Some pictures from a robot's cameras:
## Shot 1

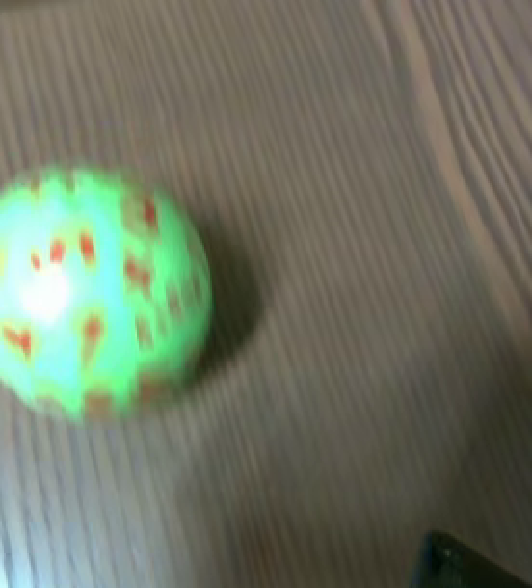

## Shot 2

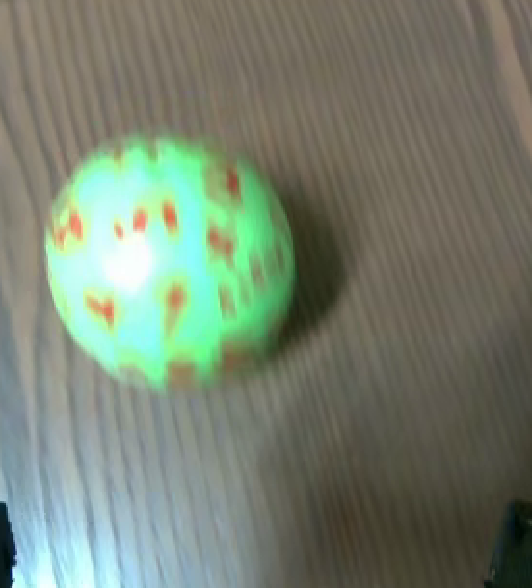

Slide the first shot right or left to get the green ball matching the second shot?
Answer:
Right.
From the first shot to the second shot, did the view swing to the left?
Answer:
Yes.
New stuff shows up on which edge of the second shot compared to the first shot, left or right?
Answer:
Left.
